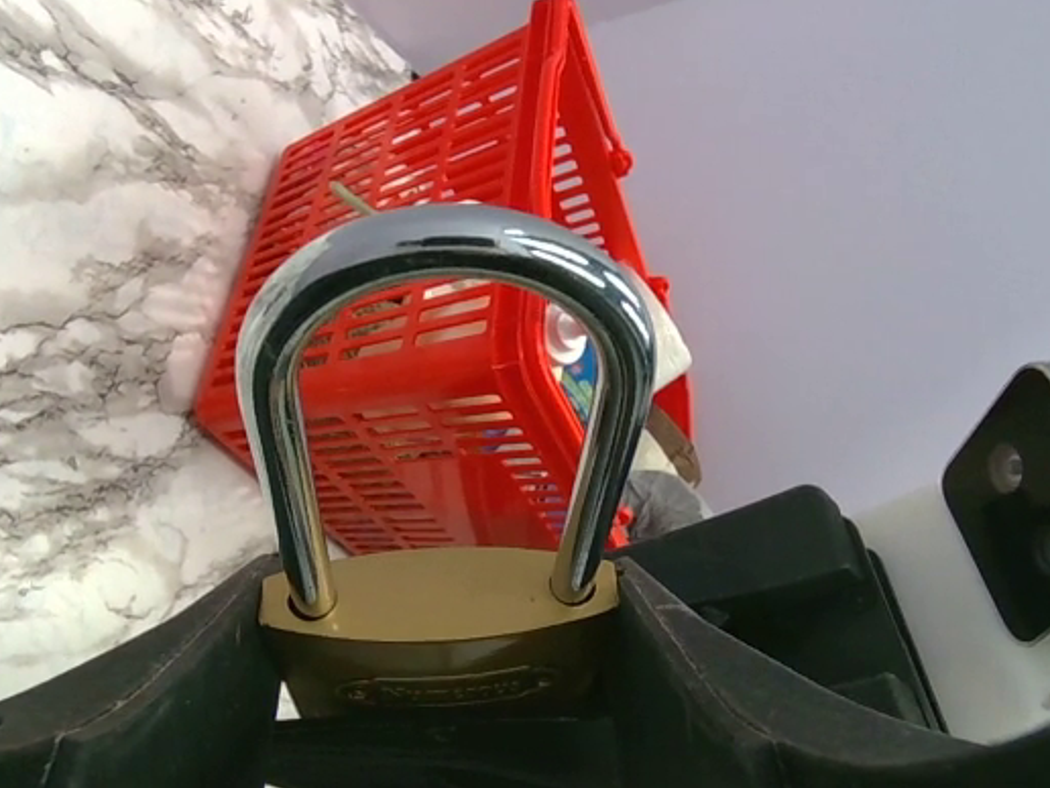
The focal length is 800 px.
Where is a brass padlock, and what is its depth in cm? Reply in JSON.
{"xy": [444, 626], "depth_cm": 12.4}
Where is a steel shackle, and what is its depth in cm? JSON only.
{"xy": [399, 247], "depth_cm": 8.3}
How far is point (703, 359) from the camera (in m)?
0.825
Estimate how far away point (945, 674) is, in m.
0.158
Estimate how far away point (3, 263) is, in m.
0.383
